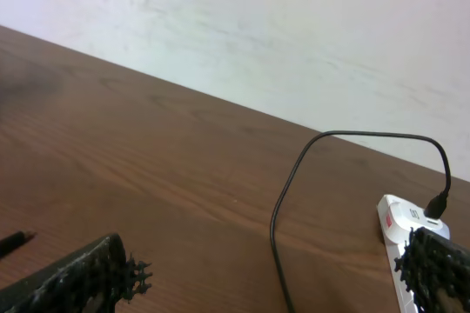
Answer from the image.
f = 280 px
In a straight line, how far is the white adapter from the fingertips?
0.287 m
